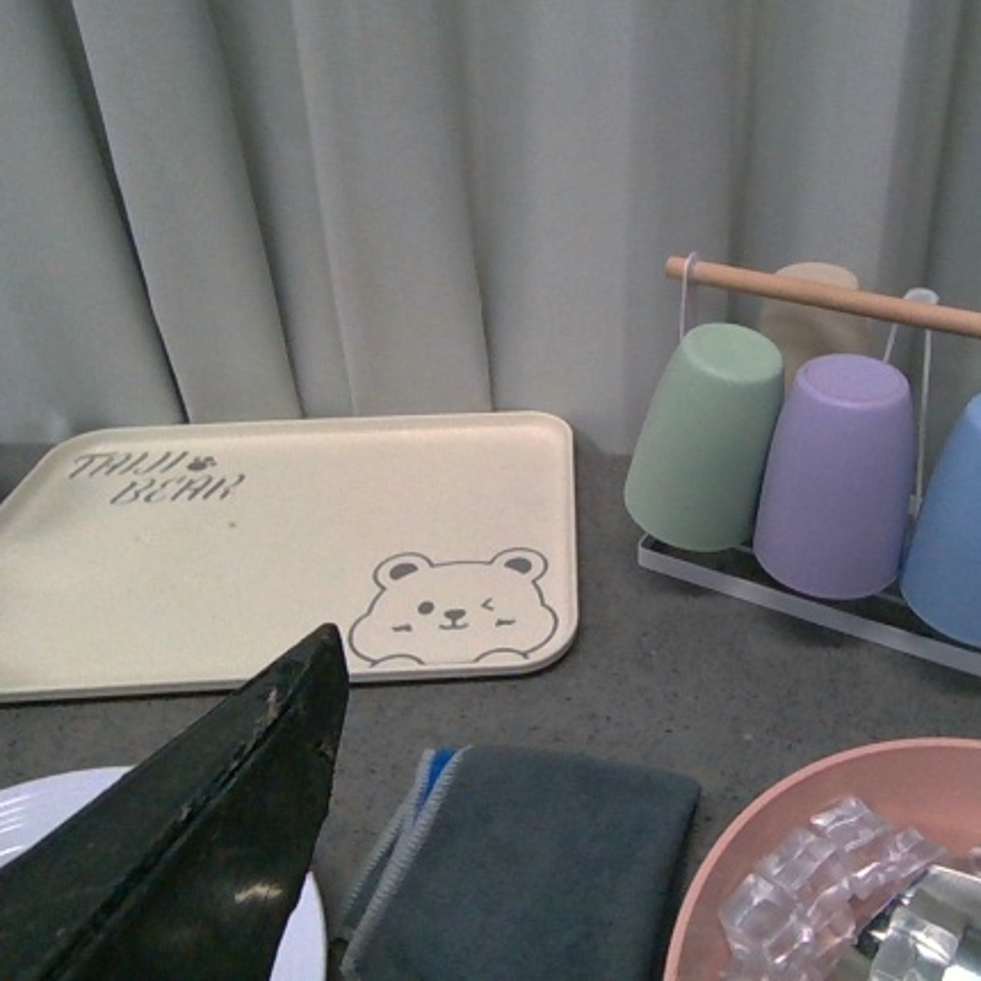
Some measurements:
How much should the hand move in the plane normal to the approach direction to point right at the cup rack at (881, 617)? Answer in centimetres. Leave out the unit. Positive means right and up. (13.1, -26.1)
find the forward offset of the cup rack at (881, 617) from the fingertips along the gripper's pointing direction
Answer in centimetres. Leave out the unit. 30.7
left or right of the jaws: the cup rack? right
